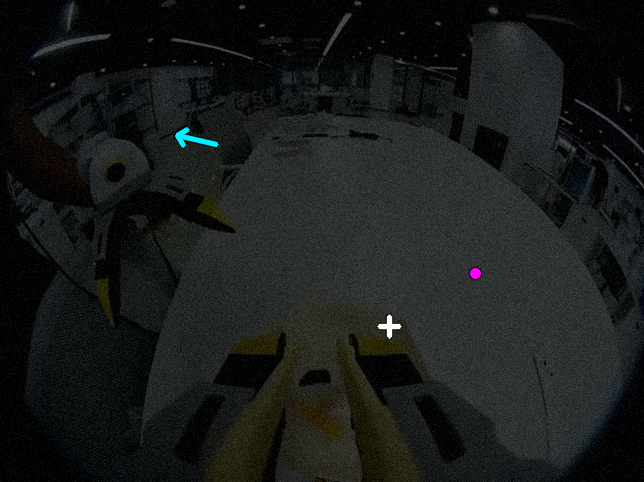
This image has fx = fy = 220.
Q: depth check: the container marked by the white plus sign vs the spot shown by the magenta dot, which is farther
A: the spot shown by the magenta dot
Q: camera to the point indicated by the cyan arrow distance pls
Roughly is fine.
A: 4566 mm
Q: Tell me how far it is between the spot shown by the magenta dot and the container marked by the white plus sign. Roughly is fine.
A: 224 mm
